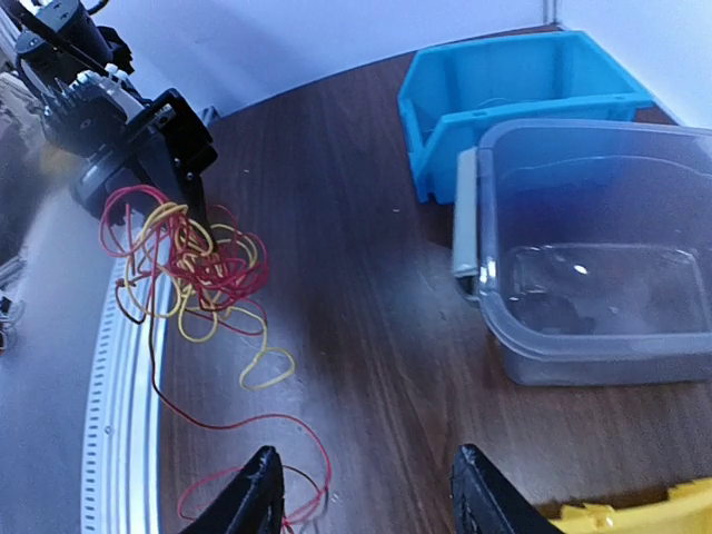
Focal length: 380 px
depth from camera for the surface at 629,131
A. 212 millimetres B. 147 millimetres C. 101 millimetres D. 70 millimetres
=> A
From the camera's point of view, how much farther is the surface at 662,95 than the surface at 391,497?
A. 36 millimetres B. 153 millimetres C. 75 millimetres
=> B
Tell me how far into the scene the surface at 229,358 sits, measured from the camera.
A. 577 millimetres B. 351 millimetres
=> B
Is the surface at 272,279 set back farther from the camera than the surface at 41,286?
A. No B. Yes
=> A
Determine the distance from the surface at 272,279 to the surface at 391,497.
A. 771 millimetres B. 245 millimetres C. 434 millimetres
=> B
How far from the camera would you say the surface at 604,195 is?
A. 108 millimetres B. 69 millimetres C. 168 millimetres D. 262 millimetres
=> D
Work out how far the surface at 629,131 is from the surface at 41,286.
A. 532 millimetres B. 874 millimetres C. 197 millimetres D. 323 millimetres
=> B
